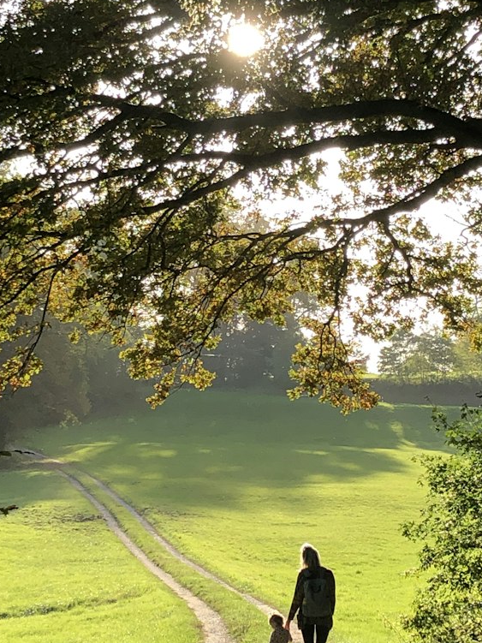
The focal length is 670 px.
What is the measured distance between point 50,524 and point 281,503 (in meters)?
13.7

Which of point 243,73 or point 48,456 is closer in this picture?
point 243,73

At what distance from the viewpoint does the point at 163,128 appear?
10.5 metres

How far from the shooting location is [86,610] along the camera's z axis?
72.6 feet

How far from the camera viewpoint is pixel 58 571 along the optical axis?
1108 inches

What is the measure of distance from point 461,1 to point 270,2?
5.01m

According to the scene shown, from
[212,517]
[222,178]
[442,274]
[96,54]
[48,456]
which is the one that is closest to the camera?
[96,54]

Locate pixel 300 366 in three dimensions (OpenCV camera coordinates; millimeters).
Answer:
(1493, 1111, 16398)

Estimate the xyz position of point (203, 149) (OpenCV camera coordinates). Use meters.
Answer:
(-0.59, -2.78, 11.13)

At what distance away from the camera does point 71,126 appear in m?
10.2

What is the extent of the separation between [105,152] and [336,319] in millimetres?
7952

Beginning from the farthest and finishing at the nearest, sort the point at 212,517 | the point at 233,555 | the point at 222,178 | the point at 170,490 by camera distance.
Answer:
the point at 170,490 → the point at 212,517 → the point at 233,555 → the point at 222,178

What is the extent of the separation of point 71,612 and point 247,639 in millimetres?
8367

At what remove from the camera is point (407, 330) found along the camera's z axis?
16947 millimetres

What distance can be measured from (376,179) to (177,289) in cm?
511

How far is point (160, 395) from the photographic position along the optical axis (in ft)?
49.5

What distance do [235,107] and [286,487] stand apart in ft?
125

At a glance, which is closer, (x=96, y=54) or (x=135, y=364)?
(x=96, y=54)

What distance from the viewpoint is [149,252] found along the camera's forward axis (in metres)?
12.0

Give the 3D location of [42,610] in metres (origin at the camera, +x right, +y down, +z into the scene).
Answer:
(-6.67, 9.78, 22.90)

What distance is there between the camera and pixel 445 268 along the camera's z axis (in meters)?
15.7

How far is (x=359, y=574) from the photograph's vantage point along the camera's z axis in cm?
2562

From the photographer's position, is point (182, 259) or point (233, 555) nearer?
point (182, 259)
